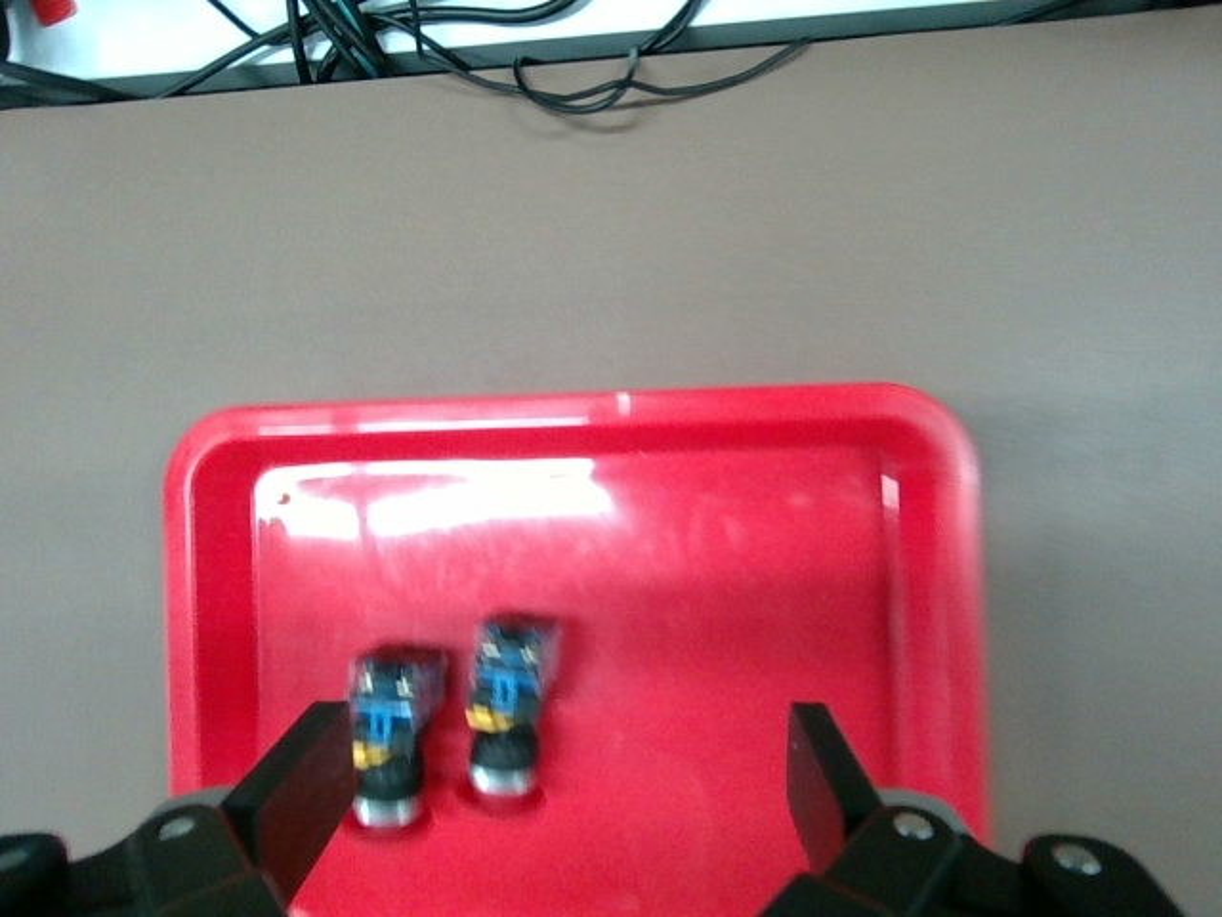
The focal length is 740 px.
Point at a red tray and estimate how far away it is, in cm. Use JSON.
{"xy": [739, 553], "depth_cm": 32.1}
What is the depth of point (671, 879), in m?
0.322
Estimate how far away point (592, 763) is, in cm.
32.5
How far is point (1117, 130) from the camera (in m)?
0.312
